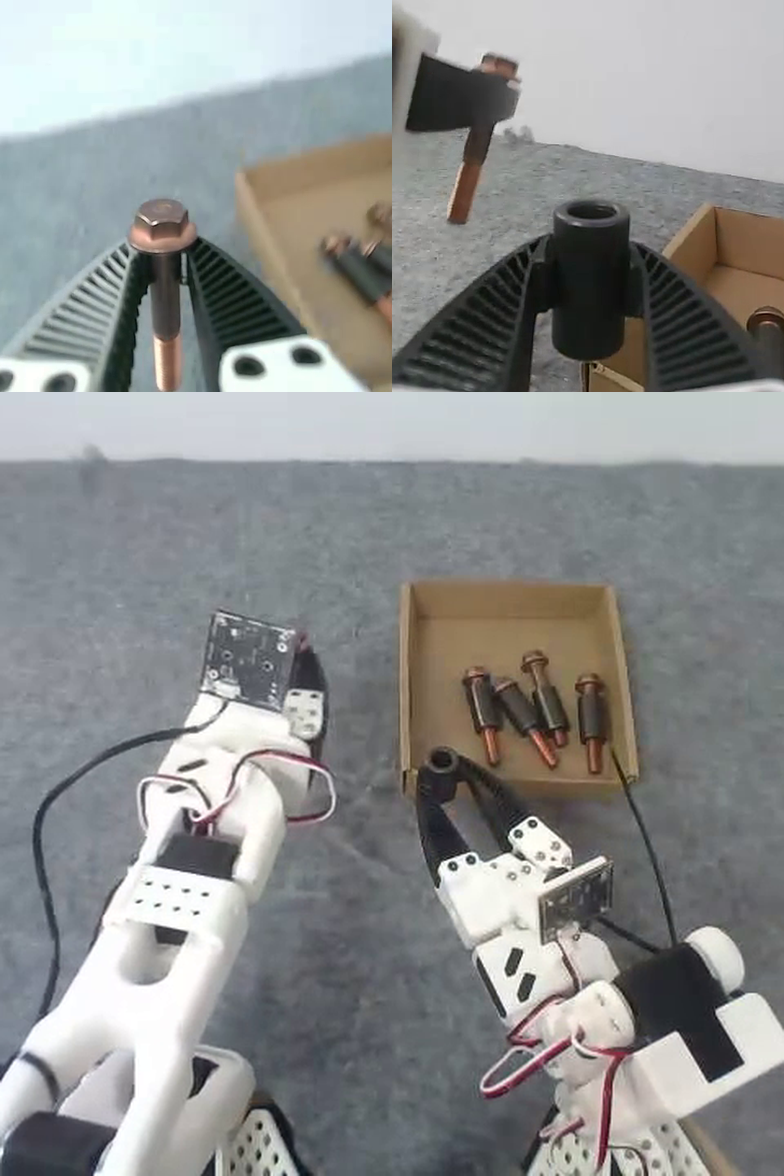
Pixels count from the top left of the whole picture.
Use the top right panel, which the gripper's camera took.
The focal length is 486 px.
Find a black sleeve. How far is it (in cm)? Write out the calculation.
Location: (590, 291)
Edge pixels: (591, 199), (594, 360)
Size in pixels = √((594 - 591)² + (360 - 199)²) = 161 px
Real size ≈ 3.8 cm
Depth = focal length · real size / size in pixels = 486 · 3.8 / 161 = 11.5 cm
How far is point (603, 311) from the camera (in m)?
0.114
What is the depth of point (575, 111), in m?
0.501
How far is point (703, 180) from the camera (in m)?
0.423
